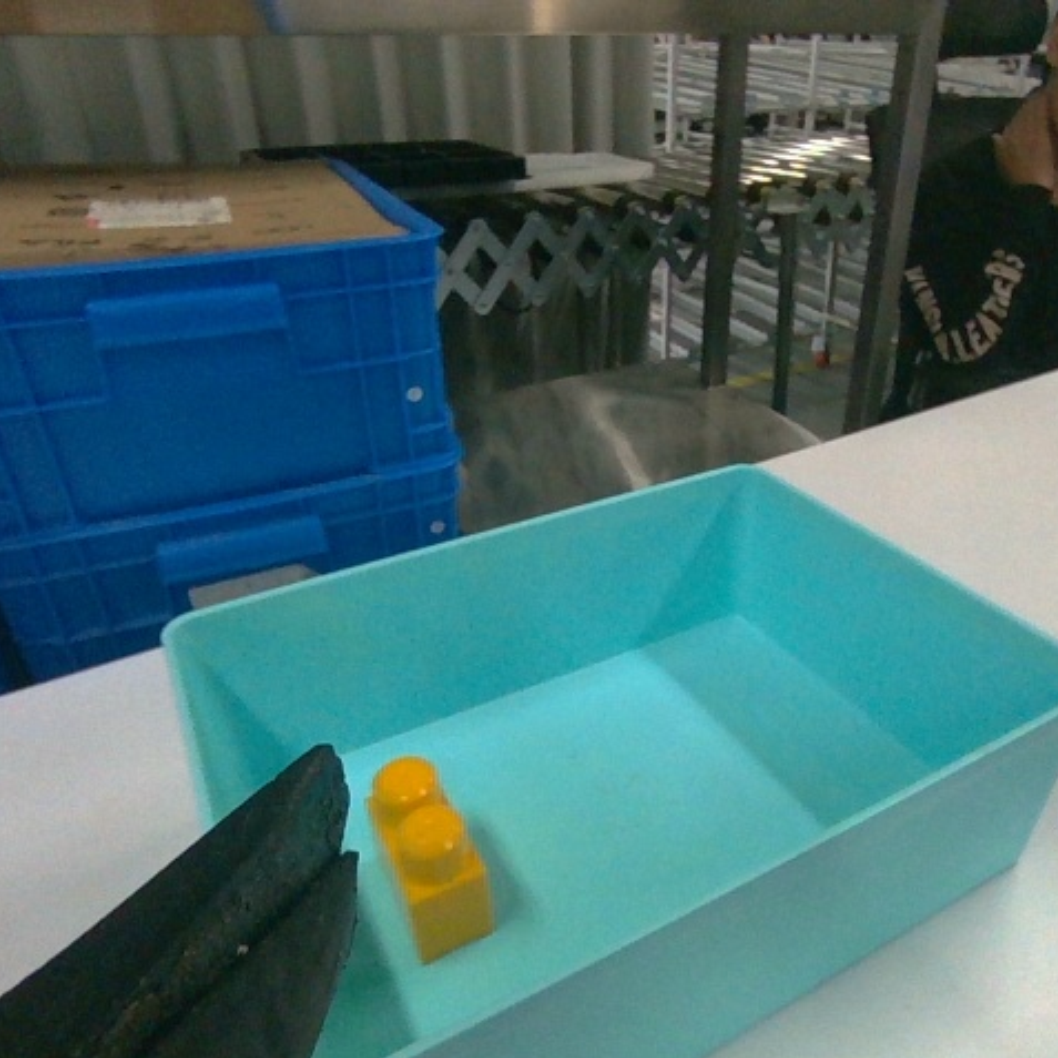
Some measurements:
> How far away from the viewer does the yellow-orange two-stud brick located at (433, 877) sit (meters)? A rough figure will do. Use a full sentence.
The distance from the camera to the yellow-orange two-stud brick located at (433, 877) is 0.33 m.
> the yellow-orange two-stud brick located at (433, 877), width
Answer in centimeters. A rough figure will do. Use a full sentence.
The width of the yellow-orange two-stud brick located at (433, 877) is 3 cm.
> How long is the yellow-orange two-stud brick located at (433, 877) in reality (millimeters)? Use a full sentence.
A ruler laid along the yellow-orange two-stud brick located at (433, 877) would read about 77 mm.
